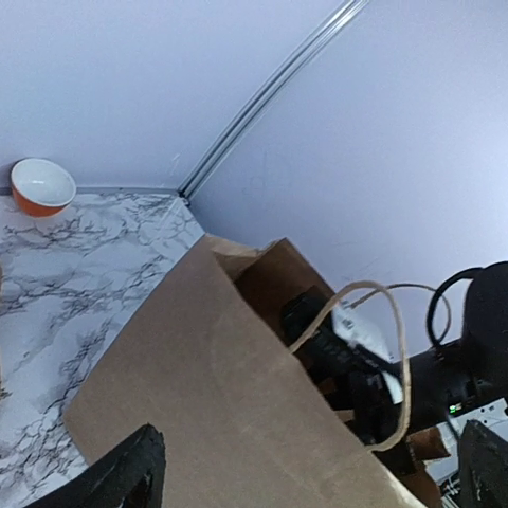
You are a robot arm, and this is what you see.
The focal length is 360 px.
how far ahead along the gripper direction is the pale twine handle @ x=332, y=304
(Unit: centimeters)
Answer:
I'd say 11.6 centimeters.
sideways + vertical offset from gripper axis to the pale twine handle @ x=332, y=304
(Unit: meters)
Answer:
Shift 0.014 meters right and 0.023 meters down.
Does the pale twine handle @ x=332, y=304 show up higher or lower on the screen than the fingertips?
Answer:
In the frame, the pale twine handle @ x=332, y=304 appears higher than the fingertips.
